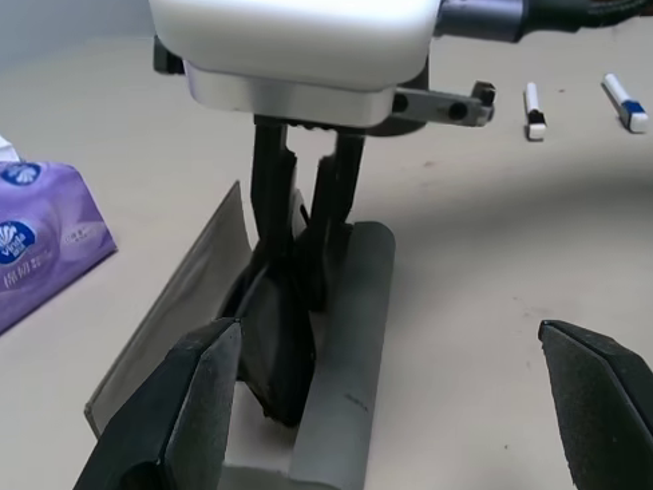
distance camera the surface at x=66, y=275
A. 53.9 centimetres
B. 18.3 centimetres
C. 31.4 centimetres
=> C.
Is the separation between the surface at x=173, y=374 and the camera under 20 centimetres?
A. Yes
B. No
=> A.
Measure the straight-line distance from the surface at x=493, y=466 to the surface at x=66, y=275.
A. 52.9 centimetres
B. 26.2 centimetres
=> B.
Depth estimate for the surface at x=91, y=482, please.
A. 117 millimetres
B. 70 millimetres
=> B.
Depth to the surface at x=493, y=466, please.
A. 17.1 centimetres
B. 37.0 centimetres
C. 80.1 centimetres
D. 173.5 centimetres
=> A.
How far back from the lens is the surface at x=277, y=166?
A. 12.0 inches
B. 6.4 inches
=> B.
